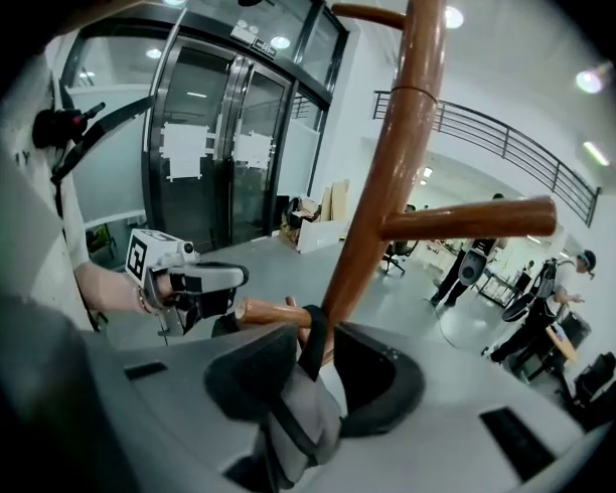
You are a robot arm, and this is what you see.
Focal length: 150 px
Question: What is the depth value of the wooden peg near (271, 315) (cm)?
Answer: about 11.7 cm

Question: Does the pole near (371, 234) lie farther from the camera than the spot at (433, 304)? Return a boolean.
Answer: false

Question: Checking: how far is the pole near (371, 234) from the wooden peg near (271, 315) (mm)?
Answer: about 99 mm

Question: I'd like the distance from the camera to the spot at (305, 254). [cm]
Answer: about 239.4 cm

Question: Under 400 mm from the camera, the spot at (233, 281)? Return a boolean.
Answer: true

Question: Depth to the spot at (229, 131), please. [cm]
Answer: about 142.4 cm

